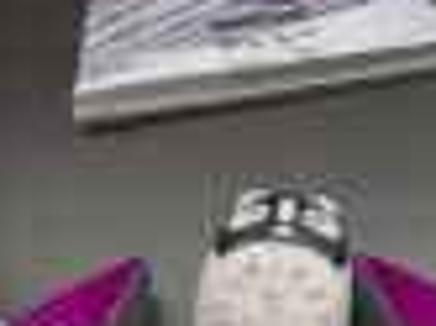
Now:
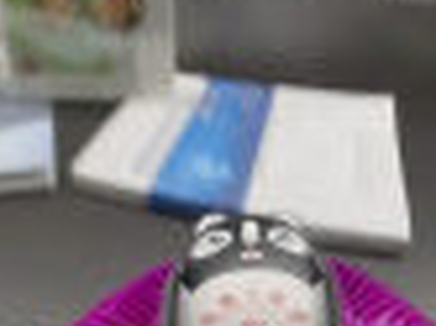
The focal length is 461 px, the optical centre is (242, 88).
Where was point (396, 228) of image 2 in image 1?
out of view
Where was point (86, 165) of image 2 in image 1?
out of view
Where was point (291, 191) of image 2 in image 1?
out of view
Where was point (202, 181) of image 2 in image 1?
out of view
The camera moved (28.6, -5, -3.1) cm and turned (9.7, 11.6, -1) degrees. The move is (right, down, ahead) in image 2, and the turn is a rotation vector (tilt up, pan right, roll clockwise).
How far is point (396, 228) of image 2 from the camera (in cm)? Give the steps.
Match in image 1: out of view, so can't triangulate
Estimated depth: about 35.8 cm
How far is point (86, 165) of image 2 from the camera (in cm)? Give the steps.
Match in image 1: out of view, so can't triangulate
Estimated depth: about 39.3 cm
